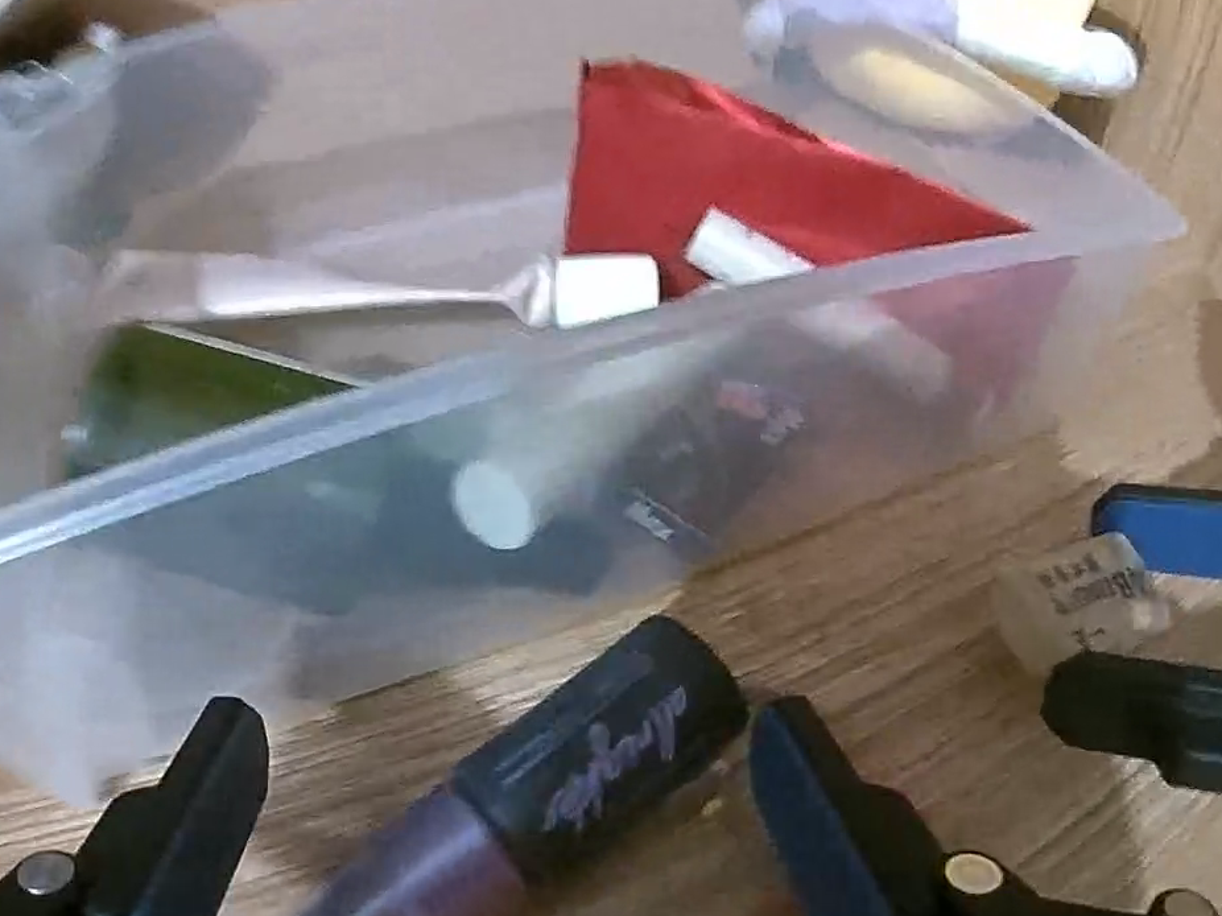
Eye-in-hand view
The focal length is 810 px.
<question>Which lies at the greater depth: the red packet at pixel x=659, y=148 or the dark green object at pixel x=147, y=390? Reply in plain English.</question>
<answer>Looks like the red packet.</answer>
